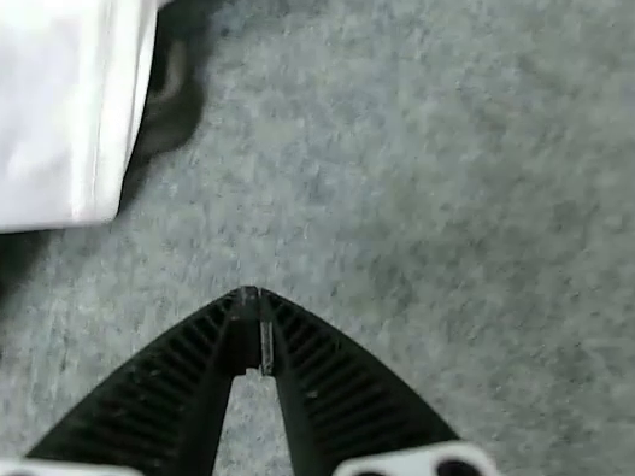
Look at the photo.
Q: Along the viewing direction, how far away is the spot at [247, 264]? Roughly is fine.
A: 20 centimetres
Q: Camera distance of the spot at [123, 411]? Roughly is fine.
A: 9 centimetres
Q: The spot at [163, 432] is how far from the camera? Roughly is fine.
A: 9 centimetres
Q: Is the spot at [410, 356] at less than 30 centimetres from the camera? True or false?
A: True
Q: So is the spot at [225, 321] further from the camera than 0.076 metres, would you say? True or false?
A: True
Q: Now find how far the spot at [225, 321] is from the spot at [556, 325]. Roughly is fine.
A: 14 centimetres
